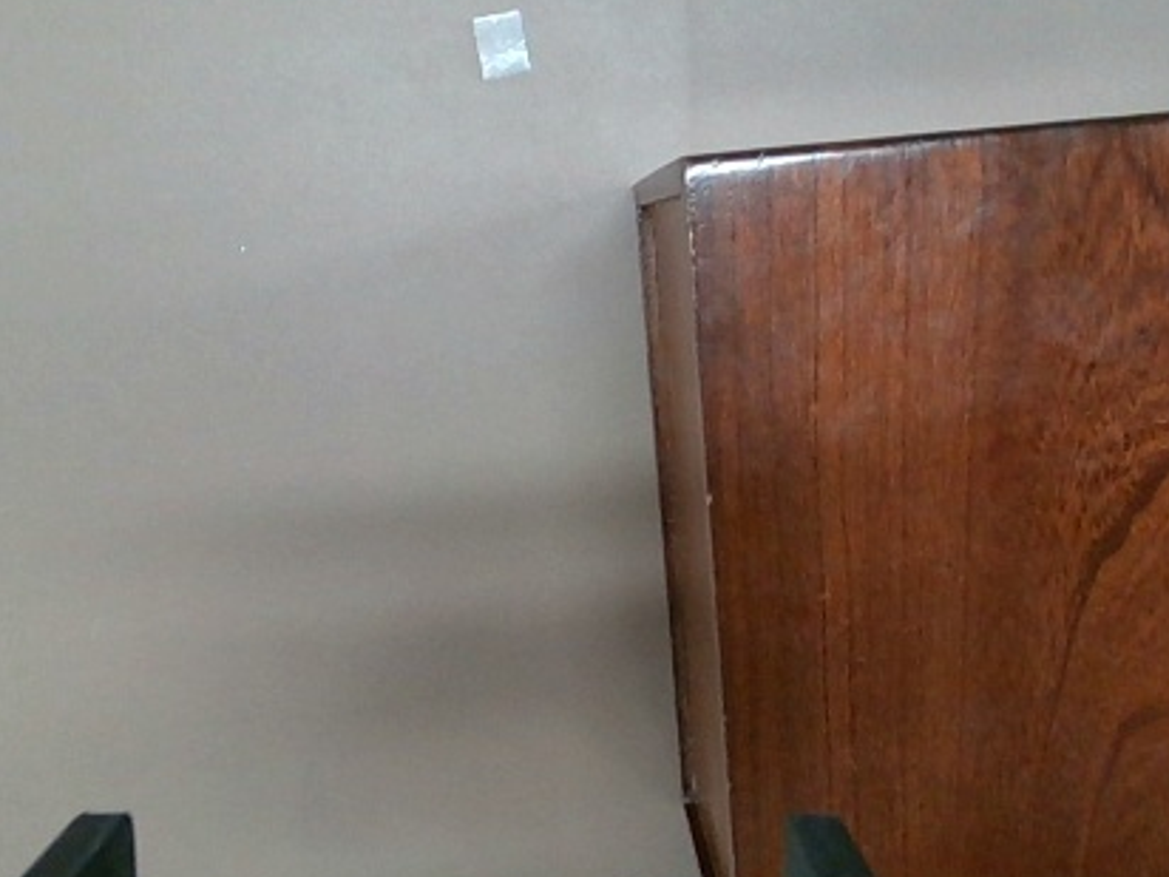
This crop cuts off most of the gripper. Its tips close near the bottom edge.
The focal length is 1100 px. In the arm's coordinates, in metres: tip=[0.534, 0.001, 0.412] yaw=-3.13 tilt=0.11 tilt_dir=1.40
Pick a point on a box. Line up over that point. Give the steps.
Box: at (1062, 586)
Going straight down, the gripper lands at: (526, 394)
Offset right in the image ≈ 0.188 m
Offset up in the image ≈ -0.036 m
Image right, in the arm's axes = (cos(yaw), sin(yaw)) = (cos(-3.13), sin(-3.13)) = (-1.000, -0.012)
Image up, in the arm's axes = (-sin(yaw), cos(yaw)) = (0.012, -1.000)
Move = offset right × image right + offset up × image up = 0.188 × (-1.000, -0.012) + (-0.036) × (0.012, -1.000) = (-0.188, 0.034) m
Target = tip + move = (0.534, 0.001) + (-0.188, 0.034) = (0.346, 0.035) m
Length of the move = √((-0.188)² + 0.034²) = 0.191 m
Lined up before the move (within 0.02 m)? 0.191 ≥ 0.02, so no
